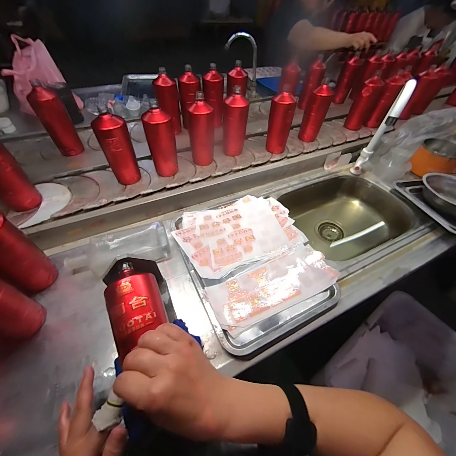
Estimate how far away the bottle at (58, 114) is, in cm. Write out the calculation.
Endpoints: (33, 83), (78, 155)
Physical span: about 27.3 cm
Span in pixels = sqrt((78 - 33)^2 + (155 - 83)^2) = 85 px
Focal length: about 210 px
Depth = focal length * physical span / span in pixels = 210 * 27.3 / 85 = 67.4 cm
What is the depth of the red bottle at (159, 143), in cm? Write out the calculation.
Endpoints: (153, 101), (172, 176)
Physical span: about 22.7 cm
Span in pixels = sqrt((172 - 153)^2 + (176 - 101)^2) = 77 px
Depth = focal length * physical span / span in pixels = 210 * 22.7 / 77 = 61.9 cm
